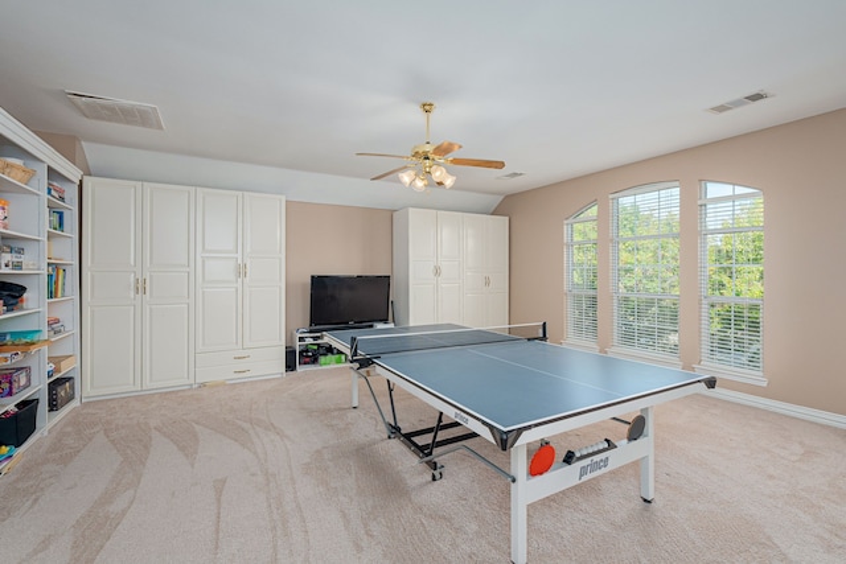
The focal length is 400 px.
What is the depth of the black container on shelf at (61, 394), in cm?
366.6
